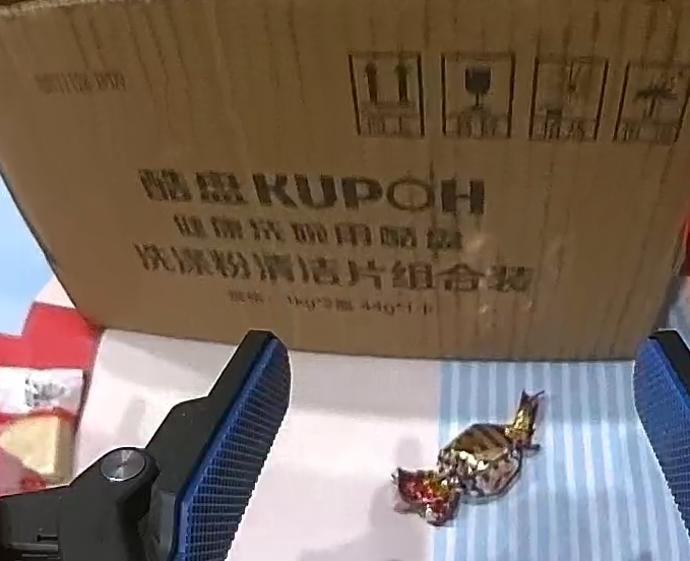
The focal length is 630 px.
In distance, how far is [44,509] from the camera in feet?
0.267

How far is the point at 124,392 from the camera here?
9.72 inches

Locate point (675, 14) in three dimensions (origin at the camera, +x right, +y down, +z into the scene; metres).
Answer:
(0.070, -0.056, 0.112)

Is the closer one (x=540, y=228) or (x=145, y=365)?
(x=540, y=228)

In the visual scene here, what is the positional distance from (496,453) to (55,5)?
18.5 cm

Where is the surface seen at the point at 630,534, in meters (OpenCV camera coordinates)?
(0.090, 0.089, 0.182)

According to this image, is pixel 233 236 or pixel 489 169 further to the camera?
pixel 233 236

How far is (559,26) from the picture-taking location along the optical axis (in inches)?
4.74

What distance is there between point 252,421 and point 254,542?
0.121 m

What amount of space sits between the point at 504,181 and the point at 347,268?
0.060m

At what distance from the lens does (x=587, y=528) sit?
0.188 metres

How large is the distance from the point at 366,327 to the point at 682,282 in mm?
136

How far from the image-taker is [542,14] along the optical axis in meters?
0.119

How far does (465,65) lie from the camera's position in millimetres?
133

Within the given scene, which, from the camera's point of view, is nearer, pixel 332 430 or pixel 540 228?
pixel 540 228

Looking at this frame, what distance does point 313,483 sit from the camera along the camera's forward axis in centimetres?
21.6

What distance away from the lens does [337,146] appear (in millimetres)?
158
